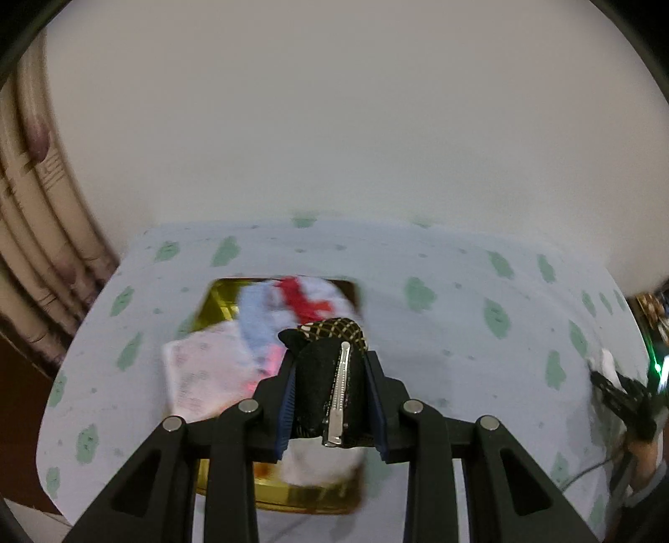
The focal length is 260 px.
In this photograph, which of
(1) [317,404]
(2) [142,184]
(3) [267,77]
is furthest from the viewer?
(2) [142,184]

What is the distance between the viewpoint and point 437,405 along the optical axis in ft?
0.784

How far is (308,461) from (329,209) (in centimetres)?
37.9

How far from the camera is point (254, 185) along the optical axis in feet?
1.332

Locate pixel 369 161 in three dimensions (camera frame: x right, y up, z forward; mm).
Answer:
(60, 191, 361)

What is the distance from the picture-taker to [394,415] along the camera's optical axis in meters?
0.073

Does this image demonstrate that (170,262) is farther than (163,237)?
No

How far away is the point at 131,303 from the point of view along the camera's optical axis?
1.082ft

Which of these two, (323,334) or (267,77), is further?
(267,77)

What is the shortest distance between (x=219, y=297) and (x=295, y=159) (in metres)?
0.238

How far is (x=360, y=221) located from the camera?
444mm

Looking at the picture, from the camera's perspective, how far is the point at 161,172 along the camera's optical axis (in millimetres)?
383

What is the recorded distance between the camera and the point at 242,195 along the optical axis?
0.420 metres

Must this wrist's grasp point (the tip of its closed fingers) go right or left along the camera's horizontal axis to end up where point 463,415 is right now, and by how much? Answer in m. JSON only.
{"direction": "right", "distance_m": 0.145}

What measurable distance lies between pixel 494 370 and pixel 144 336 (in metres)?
0.467

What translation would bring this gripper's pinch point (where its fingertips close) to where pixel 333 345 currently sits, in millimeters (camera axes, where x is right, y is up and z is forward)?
(2, 7, -13)

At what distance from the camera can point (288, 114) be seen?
31.1cm

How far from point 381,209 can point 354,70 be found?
23.8cm

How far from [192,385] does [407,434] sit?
194 millimetres

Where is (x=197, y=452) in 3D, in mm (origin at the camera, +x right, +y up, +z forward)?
(-42, -52, 61)

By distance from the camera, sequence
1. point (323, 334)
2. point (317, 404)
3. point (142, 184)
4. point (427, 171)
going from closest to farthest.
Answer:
point (317, 404), point (323, 334), point (427, 171), point (142, 184)

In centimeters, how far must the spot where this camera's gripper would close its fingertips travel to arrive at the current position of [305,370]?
2.3

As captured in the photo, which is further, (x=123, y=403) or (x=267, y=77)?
(x=267, y=77)

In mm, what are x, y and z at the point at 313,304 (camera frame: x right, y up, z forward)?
(-17, -18, 250)

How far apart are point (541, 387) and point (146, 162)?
0.752 meters

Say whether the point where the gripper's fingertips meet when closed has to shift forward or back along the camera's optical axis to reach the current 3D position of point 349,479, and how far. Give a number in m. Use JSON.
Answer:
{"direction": "forward", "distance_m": 0.032}

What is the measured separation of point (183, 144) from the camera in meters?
0.343
